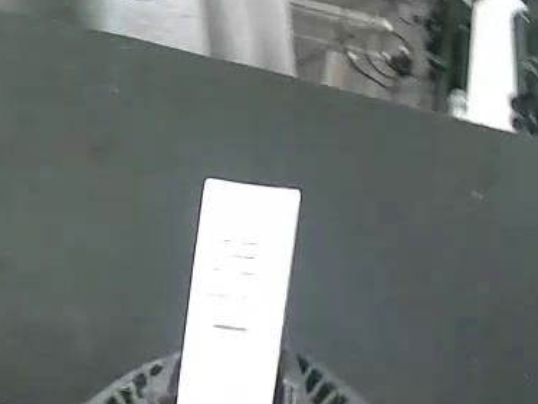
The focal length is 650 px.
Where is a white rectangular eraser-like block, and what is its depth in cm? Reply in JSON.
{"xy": [243, 272], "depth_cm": 12.1}
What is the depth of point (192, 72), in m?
0.395
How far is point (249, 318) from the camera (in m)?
0.120
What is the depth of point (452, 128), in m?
0.401
